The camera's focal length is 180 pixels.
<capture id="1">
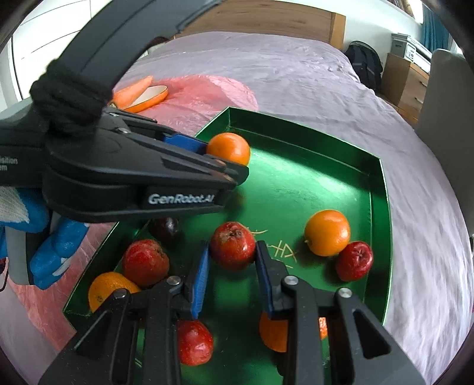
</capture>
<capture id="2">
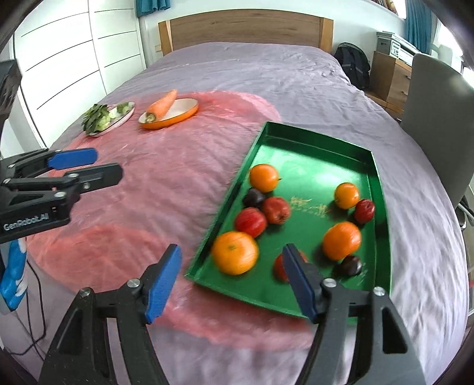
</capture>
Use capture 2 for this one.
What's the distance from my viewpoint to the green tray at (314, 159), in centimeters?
Roughly 29.1 cm.
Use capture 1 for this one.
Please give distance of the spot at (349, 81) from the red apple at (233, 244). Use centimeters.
87.8 cm or so.
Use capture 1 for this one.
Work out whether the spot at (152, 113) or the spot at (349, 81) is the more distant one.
The spot at (349, 81) is further.
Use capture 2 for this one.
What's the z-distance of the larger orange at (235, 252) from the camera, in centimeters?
I'd say 16.4 cm.
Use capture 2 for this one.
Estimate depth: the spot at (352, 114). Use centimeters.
Maybe 42.0 cm.
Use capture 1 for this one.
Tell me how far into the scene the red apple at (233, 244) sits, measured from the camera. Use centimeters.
Approximately 10.9 cm.
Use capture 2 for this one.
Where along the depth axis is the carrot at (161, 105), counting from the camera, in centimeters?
It's about 40.9 cm away.
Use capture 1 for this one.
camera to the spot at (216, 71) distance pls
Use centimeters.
The camera is 47.8 cm from the spot at (216, 71).
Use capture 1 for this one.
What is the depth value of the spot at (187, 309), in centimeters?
The spot at (187, 309) sits about 6.3 cm away.
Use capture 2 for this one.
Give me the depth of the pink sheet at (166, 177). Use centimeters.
I'd estimate 26.6 cm.
